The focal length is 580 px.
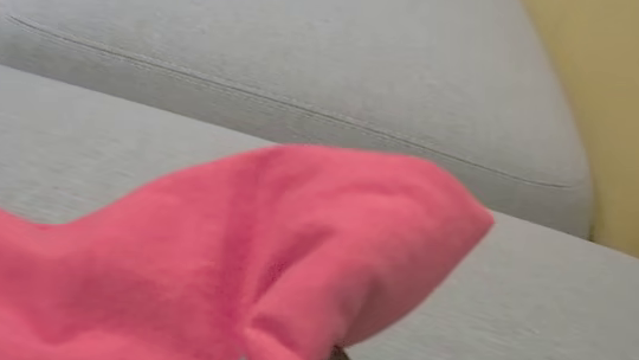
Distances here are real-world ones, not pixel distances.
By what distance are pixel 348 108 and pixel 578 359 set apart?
0.29 m

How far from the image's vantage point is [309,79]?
1.633 ft

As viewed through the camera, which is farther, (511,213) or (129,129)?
(511,213)

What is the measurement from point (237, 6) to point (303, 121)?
0.445ft

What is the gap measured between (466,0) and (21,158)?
2.121 ft

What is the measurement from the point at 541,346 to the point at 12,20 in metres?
0.46

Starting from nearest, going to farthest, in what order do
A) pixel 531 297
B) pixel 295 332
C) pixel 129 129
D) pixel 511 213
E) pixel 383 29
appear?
pixel 295 332 → pixel 531 297 → pixel 129 129 → pixel 511 213 → pixel 383 29

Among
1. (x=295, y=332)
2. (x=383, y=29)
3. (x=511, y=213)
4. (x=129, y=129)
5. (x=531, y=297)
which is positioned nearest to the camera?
(x=295, y=332)

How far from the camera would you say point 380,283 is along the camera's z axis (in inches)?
3.67

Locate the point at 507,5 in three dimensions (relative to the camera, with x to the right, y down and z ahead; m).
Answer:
(0.251, -0.228, 0.871)

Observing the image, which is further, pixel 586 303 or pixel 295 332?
pixel 586 303

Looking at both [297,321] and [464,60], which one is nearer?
[297,321]

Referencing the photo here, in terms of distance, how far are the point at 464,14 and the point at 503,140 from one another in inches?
10.20

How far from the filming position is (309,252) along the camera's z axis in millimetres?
96

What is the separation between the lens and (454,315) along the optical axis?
241 mm

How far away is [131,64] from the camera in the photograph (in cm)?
48.0

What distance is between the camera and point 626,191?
52.9 centimetres

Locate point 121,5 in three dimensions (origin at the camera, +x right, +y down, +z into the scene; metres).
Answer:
(-0.163, -0.140, 0.512)

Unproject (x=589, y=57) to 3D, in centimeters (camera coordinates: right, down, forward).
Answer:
(30.4, -13.3, 71.9)

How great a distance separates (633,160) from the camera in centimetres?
53.8

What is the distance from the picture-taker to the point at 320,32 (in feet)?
1.80

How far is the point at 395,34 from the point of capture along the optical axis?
0.58 metres

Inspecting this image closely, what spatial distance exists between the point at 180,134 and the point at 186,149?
2.1 cm
